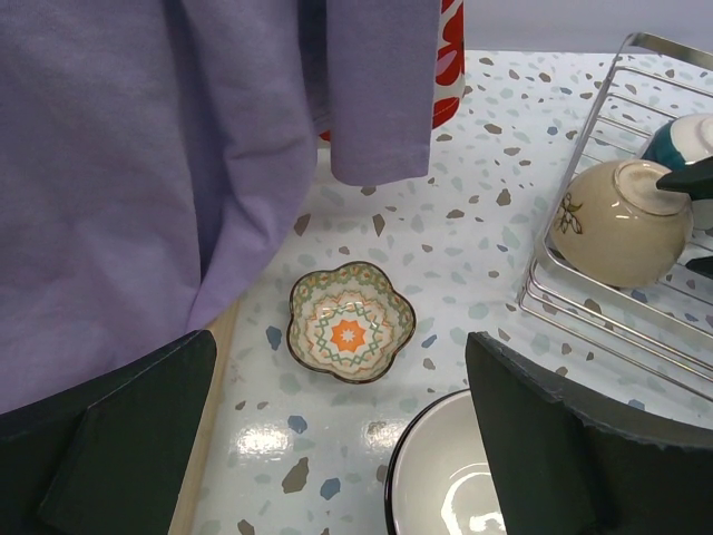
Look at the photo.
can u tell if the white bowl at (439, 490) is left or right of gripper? Right
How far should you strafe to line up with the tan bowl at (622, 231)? 0.214 metres right
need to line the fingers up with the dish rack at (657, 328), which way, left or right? Right
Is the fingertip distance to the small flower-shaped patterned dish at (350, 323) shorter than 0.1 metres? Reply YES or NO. NO
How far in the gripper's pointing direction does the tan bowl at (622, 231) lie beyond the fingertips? Approximately 0.168 metres
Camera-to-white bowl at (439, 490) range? Approximately 0.251 metres
